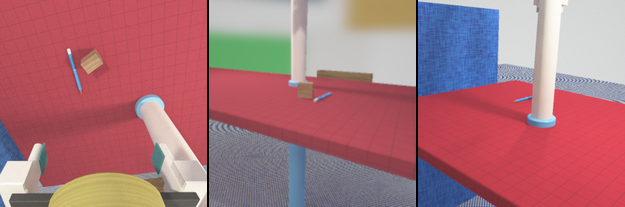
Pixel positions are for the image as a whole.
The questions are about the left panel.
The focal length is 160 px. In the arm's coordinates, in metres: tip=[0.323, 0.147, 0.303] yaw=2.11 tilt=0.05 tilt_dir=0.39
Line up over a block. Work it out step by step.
Block: at (91, 61)
Going straight down, the gripper lands at: (93, 61)
Offset right in the picture ~ -0.004 m
Offset up in the picture ~ 0.000 m
Picture right, in the arm's axes = (cos(yaw), sin(yaw)) = (cos(2.11), sin(2.11)) = (-0.513, 0.858)
Picture up, in the arm's axes = (-sin(yaw), cos(yaw)) = (-0.858, -0.513)
Move = offset right * picture right + offset up * picture up = -0.004 * (-0.513, 0.858) + 0.000 * (-0.858, -0.513) = (0.002, -0.003) m
Goal = tip + move = (0.323, 0.147) + (0.002, -0.003) = (0.325, 0.144) m
Length of the move = sqrt(0.002**2 + (-0.003)**2) = 0.004 m
Lined up to begin with (within 0.02 m)? 0.004 < 0.02, so yes
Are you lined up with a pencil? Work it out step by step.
Pencil: at (74, 69)
Going straight down, the gripper lands at: (93, 61)
Offset right in the picture ~ -0.053 m
Offset up in the picture ~ -0.037 m
Picture right, in the arm's axes = (cos(yaw), sin(yaw)) = (cos(2.11), sin(2.11)) = (-0.513, 0.858)
Picture up, in the arm's axes = (-sin(yaw), cos(yaw)) = (-0.858, -0.513)
Move = offset right * picture right + offset up * picture up = -0.053 * (-0.513, 0.858) + (-0.037) * (-0.858, -0.513) = (0.059, -0.026) m
Goal = tip + move = (0.323, 0.147) + (0.059, -0.026) = (0.382, 0.121) m
Length of the move = sqrt(0.059**2 + (-0.026)**2) = 0.064 m
Lined up (within 0.02 m)? 0.064 >= 0.02, so no
